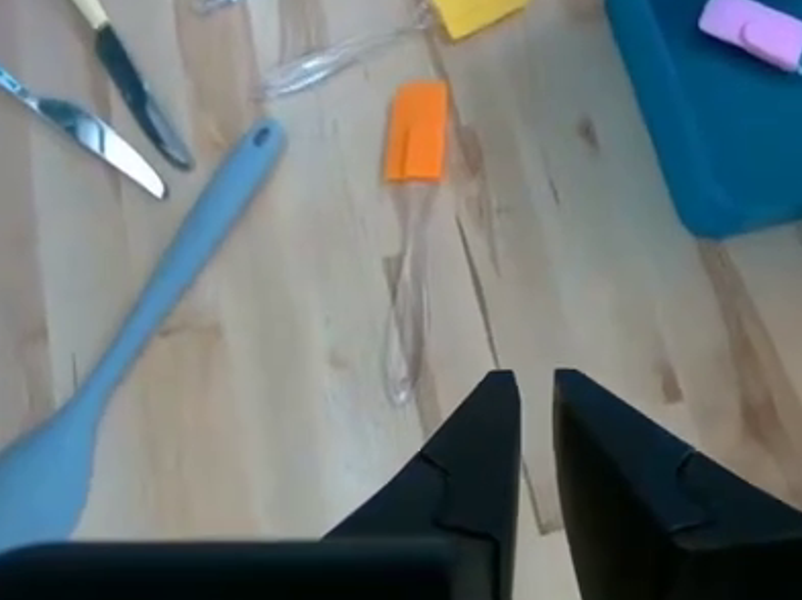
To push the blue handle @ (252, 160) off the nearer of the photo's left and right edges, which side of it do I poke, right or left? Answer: right
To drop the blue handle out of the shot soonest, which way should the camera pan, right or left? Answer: right
